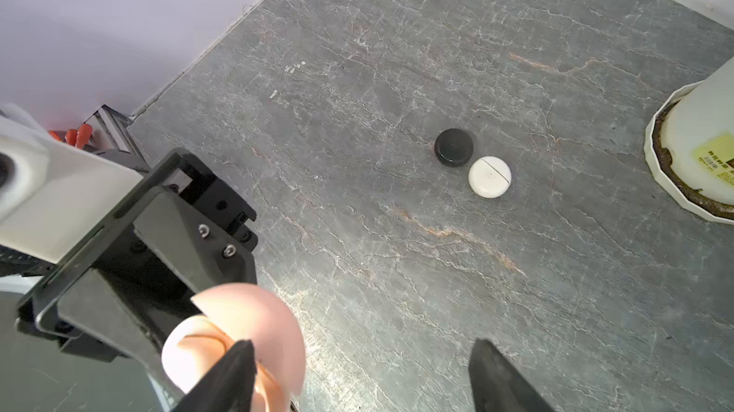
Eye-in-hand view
Q: How long would a straight line from the white puck seen at column 490, row 176 to the black puck seen at column 454, row 148 be in m?
A: 0.056 m
Q: What's the grasp width for the black puck seen at column 454, row 148 in m?
A: 0.051 m
Q: What's the distance to the white puck seen at column 490, row 176 from the camera position in m?
A: 0.387 m
